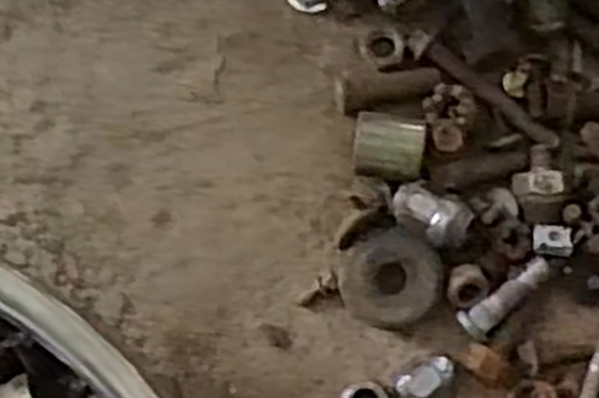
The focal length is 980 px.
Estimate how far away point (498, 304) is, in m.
0.421
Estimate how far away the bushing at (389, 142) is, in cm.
41.7
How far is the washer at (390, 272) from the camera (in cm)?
42.5
